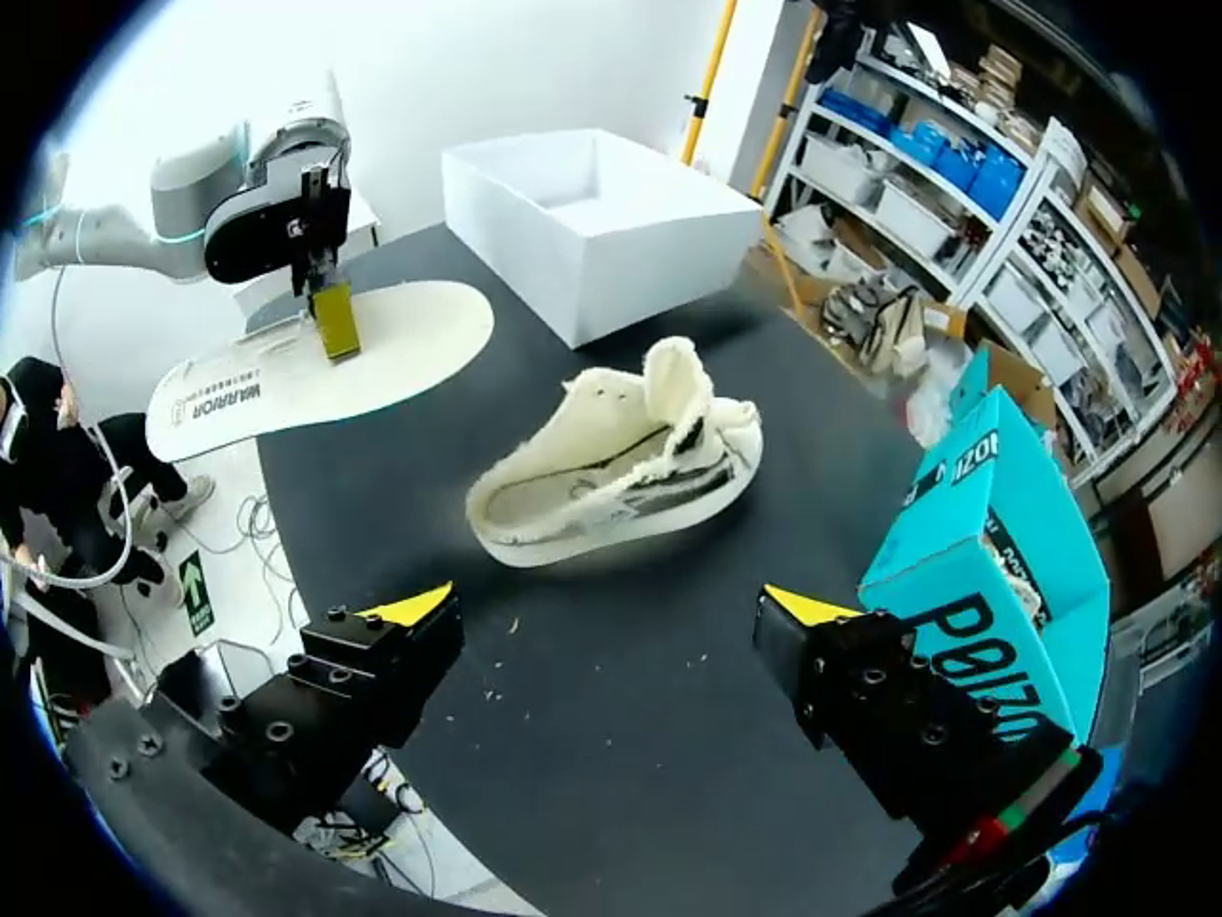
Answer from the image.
Give an estimate of the overall length of the shoe near [596, 453]. Use a full sentence.
The physical length of the shoe near [596, 453] comes to roughly 23.5 cm.
please estimate depth for the shoe near [596, 453]
Use a full sentence.
The z-distance from the camera to the shoe near [596, 453] is 33.3 cm.
The shoe near [596, 453] width? Use a full sentence.
Width-wise, the shoe near [596, 453] comes in at 13.6 cm.
depth of the white box near [608, 234]
Use a full sentence.
The white box near [608, 234] has a depth from the camera of 32.4 cm.
How far is the white box near [608, 234] located from the shoe near [596, 453]? Use a full sentence.
Between the white box near [608, 234] and the shoe near [596, 453], the distance is 19.8 cm.
